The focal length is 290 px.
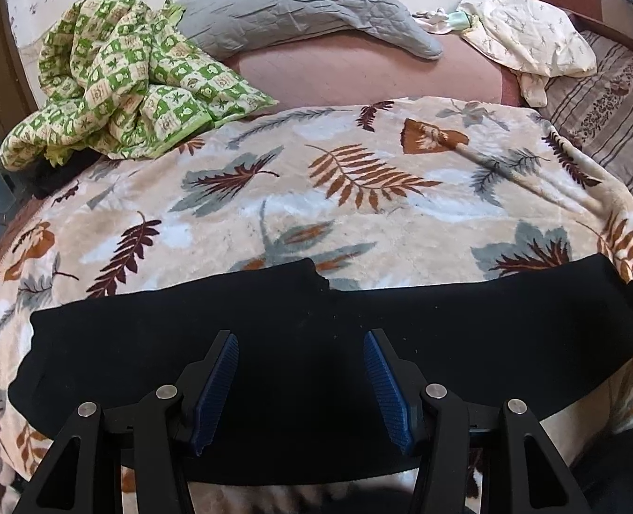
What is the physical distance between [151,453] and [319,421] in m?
0.117

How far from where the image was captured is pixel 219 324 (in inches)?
7.35

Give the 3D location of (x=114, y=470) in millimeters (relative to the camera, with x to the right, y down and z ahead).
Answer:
(-57, 62, 50)

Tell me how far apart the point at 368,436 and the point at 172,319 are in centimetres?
15.5

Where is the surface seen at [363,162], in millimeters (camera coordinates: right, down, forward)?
(62, -124, 362)

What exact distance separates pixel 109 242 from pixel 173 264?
0.414 feet

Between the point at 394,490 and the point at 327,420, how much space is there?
6.6cm

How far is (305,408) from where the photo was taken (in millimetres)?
151

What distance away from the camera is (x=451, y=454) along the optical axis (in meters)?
0.051

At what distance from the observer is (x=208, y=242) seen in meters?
0.277

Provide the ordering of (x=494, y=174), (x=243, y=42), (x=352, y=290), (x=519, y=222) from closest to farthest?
(x=352, y=290), (x=519, y=222), (x=494, y=174), (x=243, y=42)

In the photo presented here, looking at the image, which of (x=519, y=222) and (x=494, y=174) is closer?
(x=519, y=222)

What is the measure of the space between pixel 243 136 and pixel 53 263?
1.205 feet

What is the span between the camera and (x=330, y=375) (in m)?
0.161

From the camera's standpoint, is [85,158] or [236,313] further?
[85,158]

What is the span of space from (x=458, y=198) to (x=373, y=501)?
30.1 centimetres

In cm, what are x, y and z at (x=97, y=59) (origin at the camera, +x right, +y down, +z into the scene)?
(-40.3, -37.9, 32.1)

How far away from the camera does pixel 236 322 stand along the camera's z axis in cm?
18.9

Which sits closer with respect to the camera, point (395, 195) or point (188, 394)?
point (188, 394)

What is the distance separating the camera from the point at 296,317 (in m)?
0.189

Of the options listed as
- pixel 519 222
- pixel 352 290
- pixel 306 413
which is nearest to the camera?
pixel 306 413

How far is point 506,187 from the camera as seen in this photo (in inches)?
12.11

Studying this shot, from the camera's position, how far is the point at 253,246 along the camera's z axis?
0.256 metres
